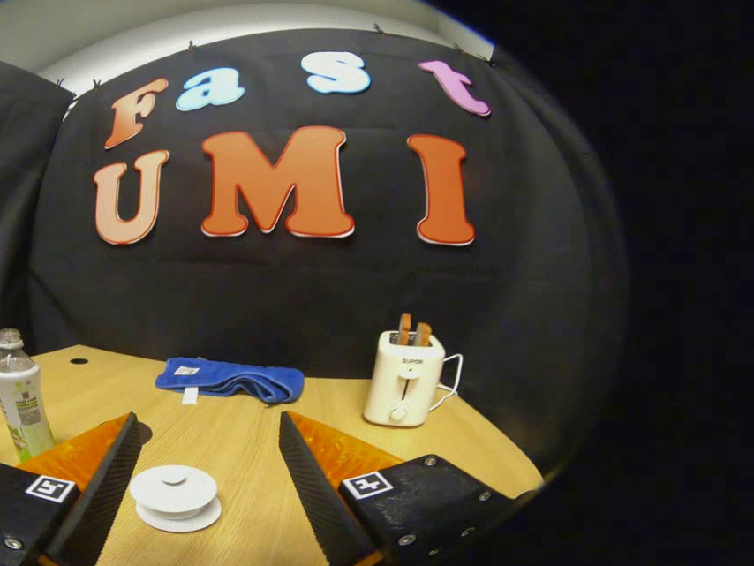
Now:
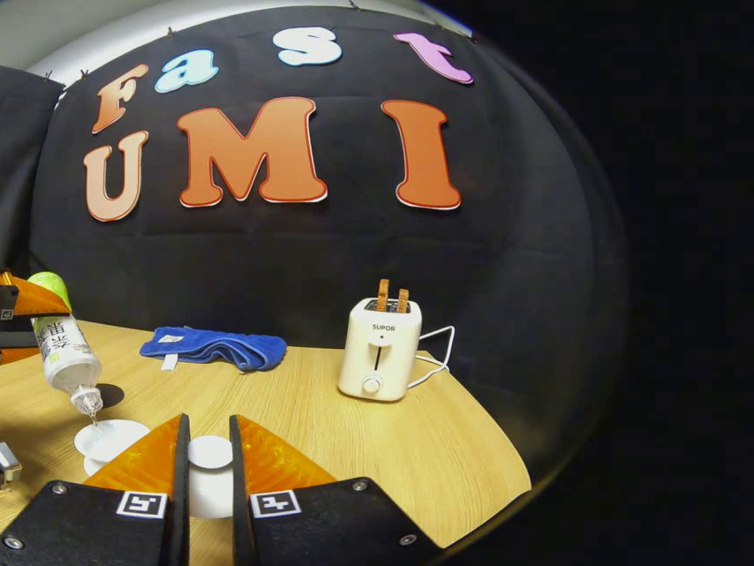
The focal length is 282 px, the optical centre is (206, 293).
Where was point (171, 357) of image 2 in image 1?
[191, 390]
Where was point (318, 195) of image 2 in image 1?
[345, 230]
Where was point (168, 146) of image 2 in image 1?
[189, 168]
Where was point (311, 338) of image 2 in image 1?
[325, 369]
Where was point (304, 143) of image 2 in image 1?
[333, 176]
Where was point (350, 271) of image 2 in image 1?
[369, 305]
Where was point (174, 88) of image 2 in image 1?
[197, 107]
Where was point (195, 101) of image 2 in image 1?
[220, 123]
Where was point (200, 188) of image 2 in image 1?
[224, 217]
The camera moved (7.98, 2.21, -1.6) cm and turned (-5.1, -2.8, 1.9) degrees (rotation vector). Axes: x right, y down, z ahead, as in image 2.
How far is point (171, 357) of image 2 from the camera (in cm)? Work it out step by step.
In image 1: (191, 390)
Lens distortion: too large to triangulate
Depth by eye ≈ 60.6 cm
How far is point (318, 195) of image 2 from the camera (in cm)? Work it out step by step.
In image 1: (345, 230)
Lens distortion: too large to triangulate
Depth by eye ≈ 51.9 cm
